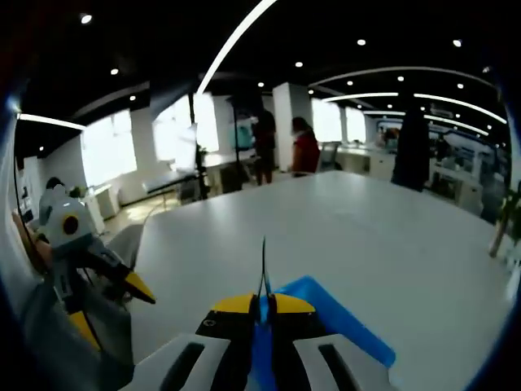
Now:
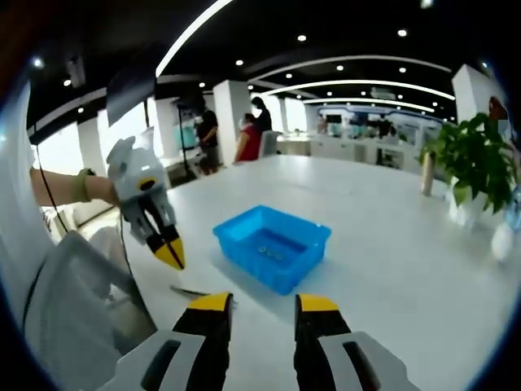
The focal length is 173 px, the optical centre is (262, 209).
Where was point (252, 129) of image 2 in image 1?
[307, 137]
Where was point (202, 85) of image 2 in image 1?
[261, 84]
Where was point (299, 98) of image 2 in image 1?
[359, 107]
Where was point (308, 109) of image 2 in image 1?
[368, 121]
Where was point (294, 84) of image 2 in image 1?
[354, 92]
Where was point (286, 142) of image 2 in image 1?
[345, 153]
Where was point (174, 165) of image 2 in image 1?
[227, 164]
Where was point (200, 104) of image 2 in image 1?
[256, 105]
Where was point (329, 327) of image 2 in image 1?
on the gripper
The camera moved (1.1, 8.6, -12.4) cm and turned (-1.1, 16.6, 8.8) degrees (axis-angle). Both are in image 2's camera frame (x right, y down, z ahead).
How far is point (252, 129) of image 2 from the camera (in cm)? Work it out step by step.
In image 1: (307, 137)
Lens distortion: too large to triangulate
Estimated depth ~ 182.7 cm
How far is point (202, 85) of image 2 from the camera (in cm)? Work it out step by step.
In image 1: (261, 84)
Lens distortion: too large to triangulate
Estimated depth ~ 342.7 cm
